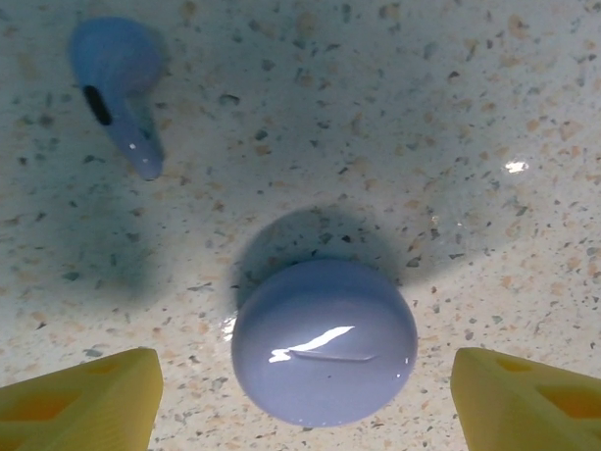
Q1. How much distance separates the camera from the purple earbud at pixel <124, 79>, in m?
A1. About 0.075 m from the camera.

Q2. I want to know how far the surface at <241, 25> is from the purple earbud at pixel <124, 79>. Use m.
A2. My estimate is 0.027 m.

Q3. How far back from the lens is the round purple case at pixel <324, 342>, in m?
A3. About 0.093 m from the camera.

